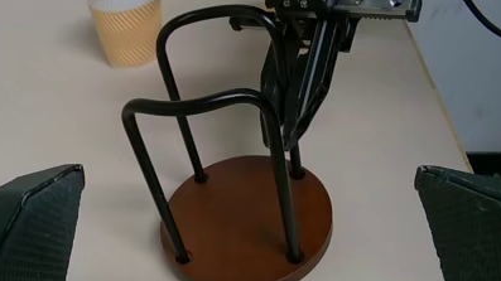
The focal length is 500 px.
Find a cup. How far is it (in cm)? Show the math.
Location: (134, 24)
Opposite edges: (91, 12), (160, 12)
Apparent span = 160 - 91 = 69 px
Actual span ≈ 5.9 cm
Distance from the camera = focal length × actual span / apparent span = 500 × 5.9 / 69 = 42.8 cm
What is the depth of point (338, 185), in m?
0.323
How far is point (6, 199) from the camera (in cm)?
7.6
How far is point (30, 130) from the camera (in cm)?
40.1
